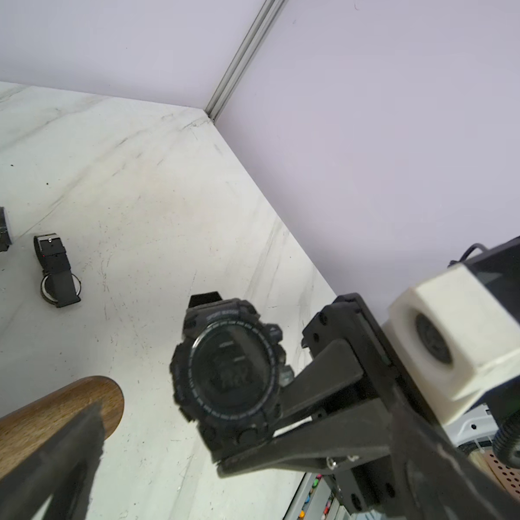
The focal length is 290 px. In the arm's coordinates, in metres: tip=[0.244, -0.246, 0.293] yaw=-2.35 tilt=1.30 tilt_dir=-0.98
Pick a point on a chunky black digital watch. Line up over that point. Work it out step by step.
Chunky black digital watch: pixel (229, 364)
Spot straight below the gripper: (67, 507)
Offset right in the picture ~ 0.006 m
Offset up in the picture ~ 0.028 m
Picture right, in the arm's axes = (cos(yaw), sin(yaw)) = (cos(-2.35), sin(-2.35)) = (-0.703, -0.711)
Picture up, in the arm's axes = (-sin(yaw), cos(yaw)) = (0.711, -0.703)
Move = offset right * picture right + offset up * picture up = 0.006 * (-0.703, -0.711) + 0.028 * (0.711, -0.703) = (0.016, -0.024) m
Target = tip + move = (0.244, -0.246) + (0.016, -0.024) = (0.260, -0.270) m
Length of the move = sqrt(0.016**2 + (-0.024)**2) = 0.029 m
Lined up before moving (within 0.02 m)? 0.029 >= 0.02, so no
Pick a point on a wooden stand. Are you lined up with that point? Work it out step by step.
Wooden stand: pixel (11, 440)
Spot straight below the gripper: (67, 507)
Offset right in the picture ~ -0.061 m
Offset up in the picture ~ 0.024 m
Picture right, in the arm's axes = (cos(yaw), sin(yaw)) = (cos(-2.35), sin(-2.35)) = (-0.703, -0.711)
Picture up, in the arm's axes = (-sin(yaw), cos(yaw)) = (0.711, -0.703)
Move = offset right * picture right + offset up * picture up = -0.061 * (-0.703, -0.711) + 0.024 * (0.711, -0.703) = (0.060, 0.026) m
Target = tip + move = (0.244, -0.246) + (0.060, 0.026) = (0.304, -0.220) m
Length of the move = sqrt(0.060**2 + 0.026**2) = 0.065 m
Lined up (within 0.02 m)? 0.065 >= 0.02, so no
